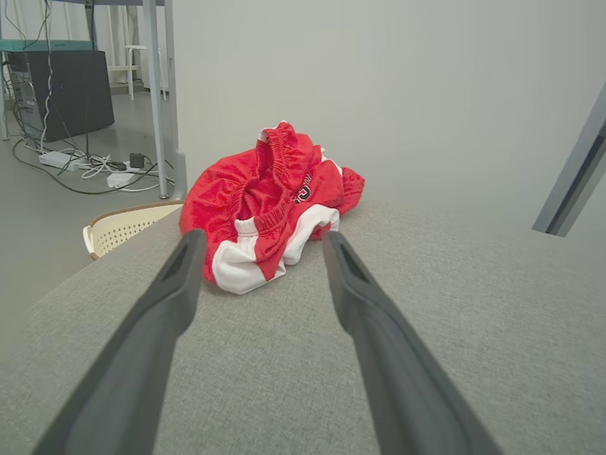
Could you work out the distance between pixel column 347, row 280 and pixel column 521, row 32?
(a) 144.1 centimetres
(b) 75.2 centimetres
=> b
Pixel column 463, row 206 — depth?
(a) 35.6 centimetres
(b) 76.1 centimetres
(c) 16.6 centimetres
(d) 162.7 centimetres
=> b
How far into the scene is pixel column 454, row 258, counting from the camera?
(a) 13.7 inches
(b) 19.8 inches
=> a
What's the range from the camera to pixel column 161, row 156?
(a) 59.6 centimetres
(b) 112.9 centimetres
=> b
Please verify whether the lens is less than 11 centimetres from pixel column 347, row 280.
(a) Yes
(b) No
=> a
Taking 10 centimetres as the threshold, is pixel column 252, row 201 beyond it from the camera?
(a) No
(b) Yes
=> b
